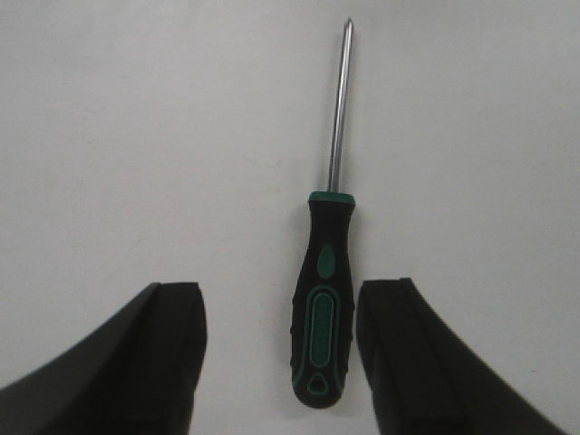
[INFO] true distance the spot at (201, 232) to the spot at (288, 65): 11.4 cm.
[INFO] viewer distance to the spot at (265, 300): 25.8 cm.
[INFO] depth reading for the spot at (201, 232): 26.8 cm.
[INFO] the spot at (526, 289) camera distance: 24.1 cm.
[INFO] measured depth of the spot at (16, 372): 27.4 cm.
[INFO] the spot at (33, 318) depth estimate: 27.8 cm.
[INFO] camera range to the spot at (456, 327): 24.4 cm.
